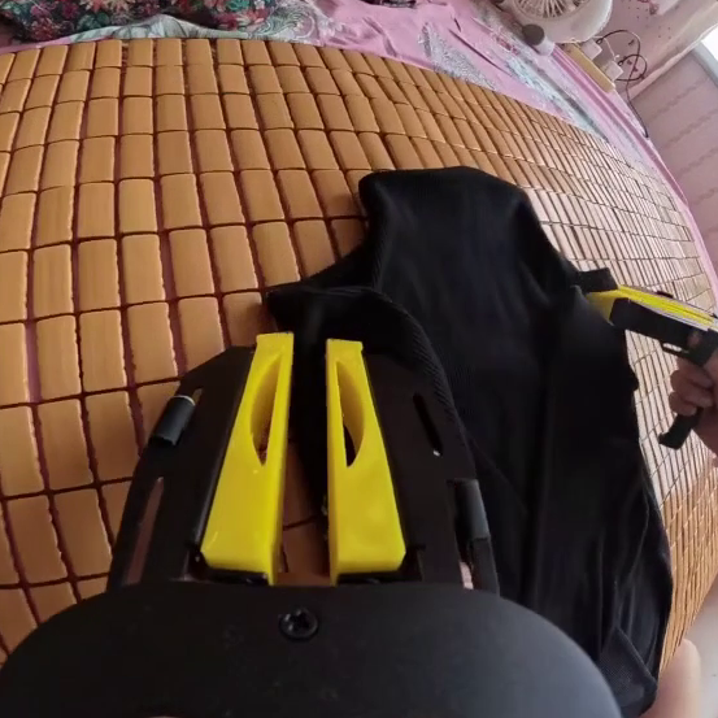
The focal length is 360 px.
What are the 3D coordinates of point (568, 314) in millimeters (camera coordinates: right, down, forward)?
(183, -36, 292)

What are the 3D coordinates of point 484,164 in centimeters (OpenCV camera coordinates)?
(13.3, -19.5, 33.1)

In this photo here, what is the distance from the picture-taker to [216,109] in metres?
0.22

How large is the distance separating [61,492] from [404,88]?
0.43 metres

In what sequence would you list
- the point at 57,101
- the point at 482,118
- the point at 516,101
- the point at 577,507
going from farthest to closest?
the point at 516,101 → the point at 482,118 → the point at 577,507 → the point at 57,101

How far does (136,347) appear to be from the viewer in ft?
0.54

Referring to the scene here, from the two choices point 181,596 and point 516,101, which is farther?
point 516,101

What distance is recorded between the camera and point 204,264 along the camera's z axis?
0.19 metres

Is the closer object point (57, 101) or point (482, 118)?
point (57, 101)

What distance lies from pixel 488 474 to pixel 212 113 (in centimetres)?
31.8

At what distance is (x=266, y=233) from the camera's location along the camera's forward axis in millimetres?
210

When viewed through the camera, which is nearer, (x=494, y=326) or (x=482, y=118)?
(x=494, y=326)

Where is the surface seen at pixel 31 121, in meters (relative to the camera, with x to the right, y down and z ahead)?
(-0.224, -0.164, 0.151)

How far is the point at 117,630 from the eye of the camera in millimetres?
40

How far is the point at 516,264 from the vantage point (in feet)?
0.96

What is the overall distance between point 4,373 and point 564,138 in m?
0.70

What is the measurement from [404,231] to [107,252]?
0.18 meters

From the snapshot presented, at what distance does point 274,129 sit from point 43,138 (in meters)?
0.17

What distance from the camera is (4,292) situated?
0.436 feet

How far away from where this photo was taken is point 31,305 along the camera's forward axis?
0.459ft

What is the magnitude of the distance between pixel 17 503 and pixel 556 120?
75.9cm

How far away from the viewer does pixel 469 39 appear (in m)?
0.45

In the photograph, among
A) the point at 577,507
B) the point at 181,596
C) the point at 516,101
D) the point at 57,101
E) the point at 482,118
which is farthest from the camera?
the point at 516,101
